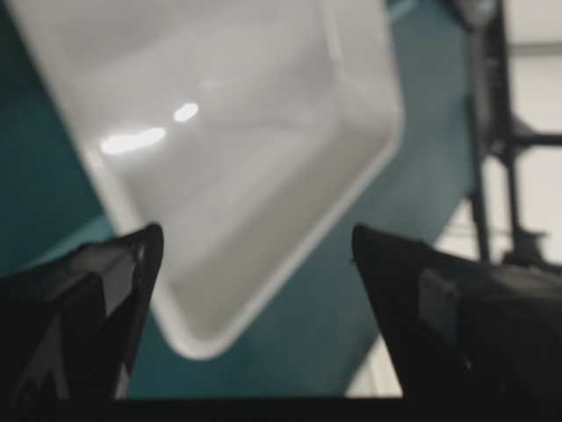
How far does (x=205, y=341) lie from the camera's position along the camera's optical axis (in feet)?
0.972

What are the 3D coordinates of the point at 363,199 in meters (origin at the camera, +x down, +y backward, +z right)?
(-0.008, -0.517, 0.085)

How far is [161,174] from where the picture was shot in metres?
0.313

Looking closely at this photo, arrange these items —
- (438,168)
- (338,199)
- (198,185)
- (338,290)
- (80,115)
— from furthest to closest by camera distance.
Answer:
1. (438,168)
2. (338,290)
3. (338,199)
4. (198,185)
5. (80,115)

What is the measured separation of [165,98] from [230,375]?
194 millimetres

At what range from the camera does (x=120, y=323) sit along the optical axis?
0.432 ft

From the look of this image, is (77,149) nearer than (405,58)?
Yes

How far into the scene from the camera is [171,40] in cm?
31.1

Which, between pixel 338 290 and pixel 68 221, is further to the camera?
pixel 338 290

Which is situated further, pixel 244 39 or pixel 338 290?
pixel 338 290

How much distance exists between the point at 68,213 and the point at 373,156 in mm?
260

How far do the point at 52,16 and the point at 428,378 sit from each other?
224 millimetres

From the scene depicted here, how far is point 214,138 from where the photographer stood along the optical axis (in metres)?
0.346

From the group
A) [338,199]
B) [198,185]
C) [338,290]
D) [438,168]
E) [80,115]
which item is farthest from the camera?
[438,168]

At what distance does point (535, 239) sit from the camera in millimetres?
910

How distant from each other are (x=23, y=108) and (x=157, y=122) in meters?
0.076

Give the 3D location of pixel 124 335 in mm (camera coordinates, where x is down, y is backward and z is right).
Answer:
(30, -130, -34)

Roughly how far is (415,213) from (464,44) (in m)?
0.235

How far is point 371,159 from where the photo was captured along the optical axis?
17.62 inches

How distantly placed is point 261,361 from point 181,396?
8.1cm

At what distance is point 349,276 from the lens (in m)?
0.512

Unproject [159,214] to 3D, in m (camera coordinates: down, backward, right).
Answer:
(0.004, -0.316, -0.063)

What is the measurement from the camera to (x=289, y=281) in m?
0.432
